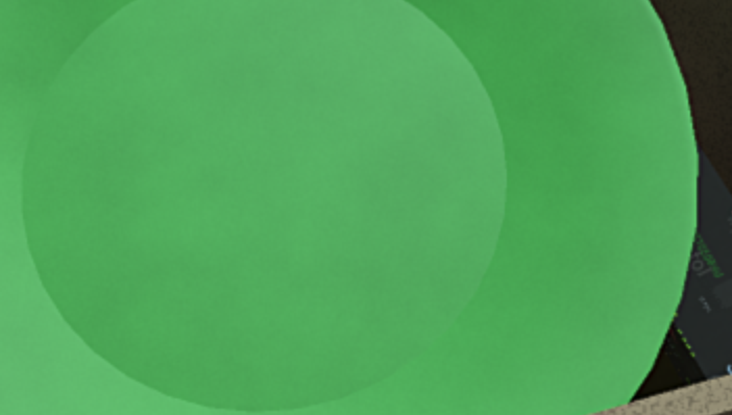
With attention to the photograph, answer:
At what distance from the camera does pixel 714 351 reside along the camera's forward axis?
0.527 metres

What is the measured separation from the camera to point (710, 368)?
1.721 ft

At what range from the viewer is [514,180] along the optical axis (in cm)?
48.9

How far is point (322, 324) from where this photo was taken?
474 mm

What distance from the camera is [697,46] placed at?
0.678 m

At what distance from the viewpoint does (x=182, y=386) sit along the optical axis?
46.8cm
